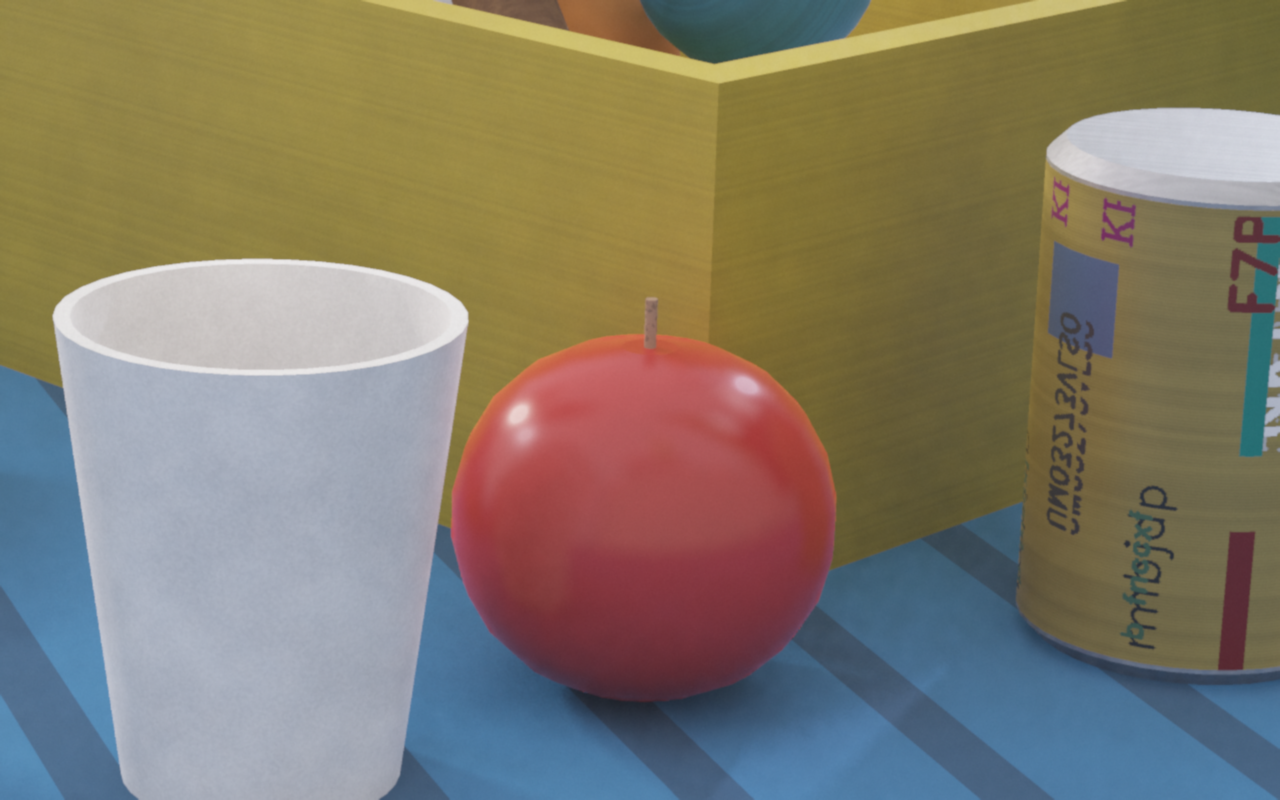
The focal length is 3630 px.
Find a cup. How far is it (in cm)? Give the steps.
Position in the image: (260, 515)
Edges: (85, 529), (436, 529)
Span in pixels = 436 - 85 = 351 px
Actual span ≈ 6.6 cm
Depth = focal length * actual span / span in pixels = 3630 * 6.6 / 351 = 68.3 cm
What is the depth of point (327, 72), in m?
0.848
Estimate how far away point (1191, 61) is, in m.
0.891
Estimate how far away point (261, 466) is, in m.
0.655
